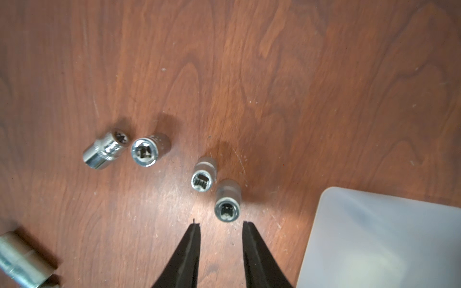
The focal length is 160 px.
Where does the storage box at (374, 237) sit relative to the end effector, in its frame, along all three axes? [cm] A rough figure will do. Just the number. Use signs: + is left and up and forward. [-11, -2, 1]
